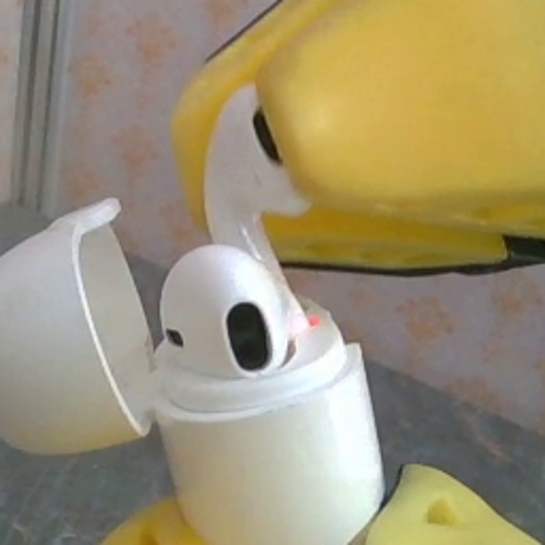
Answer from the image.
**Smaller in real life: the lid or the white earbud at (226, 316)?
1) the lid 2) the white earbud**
2

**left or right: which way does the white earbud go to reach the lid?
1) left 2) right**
1

